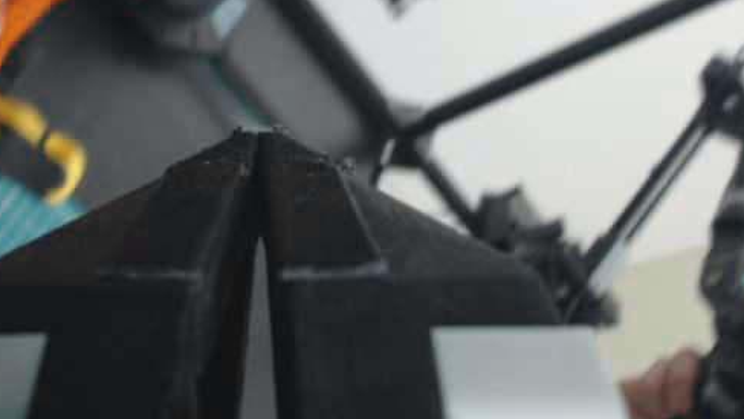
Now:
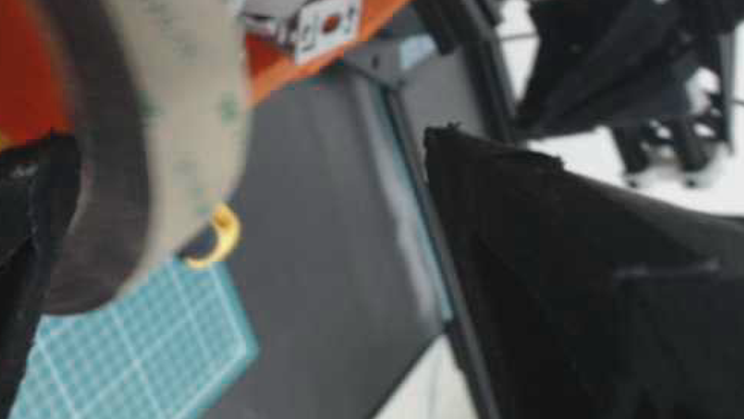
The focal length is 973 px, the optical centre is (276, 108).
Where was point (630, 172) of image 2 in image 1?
[395, 0]
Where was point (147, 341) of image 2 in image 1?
hidden
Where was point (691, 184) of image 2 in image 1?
out of view
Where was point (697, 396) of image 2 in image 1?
on the gripper
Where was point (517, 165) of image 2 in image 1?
on the gripper
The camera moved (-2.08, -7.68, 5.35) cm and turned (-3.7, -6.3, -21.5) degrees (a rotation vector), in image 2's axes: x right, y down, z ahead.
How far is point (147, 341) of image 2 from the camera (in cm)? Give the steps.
Same point in image 1: hidden, so can't triangulate
Depth ≈ 58.1 cm
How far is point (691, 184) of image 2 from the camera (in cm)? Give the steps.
Same point in image 1: out of view, so can't triangulate
Depth ≈ 41.3 cm
